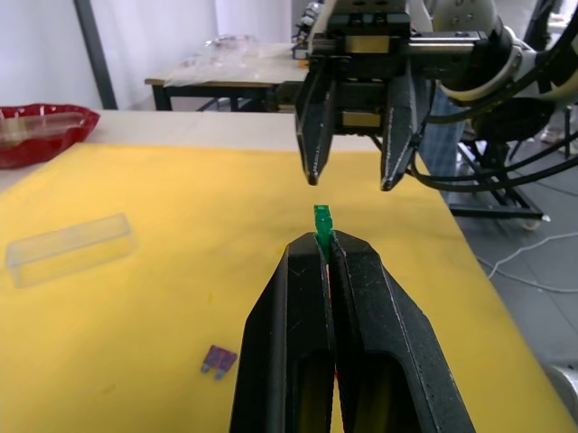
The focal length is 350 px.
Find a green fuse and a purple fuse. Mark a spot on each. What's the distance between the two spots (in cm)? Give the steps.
Green fuse: at (322, 220), depth: about 10.0 cm
Purple fuse: at (216, 358), depth: about 21.6 cm
Gap in the image plane: about 10.4 cm
Depth gap = 21.6 - 10.0 = 11.6 cm
Distance = sqrt(gap in the image plane^2 + depth gap^2) = sqrt(10.4^2 + 11.6^2) = 15.6 cm
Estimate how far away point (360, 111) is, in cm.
17.8
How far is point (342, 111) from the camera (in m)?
0.183
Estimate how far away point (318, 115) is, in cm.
15.7
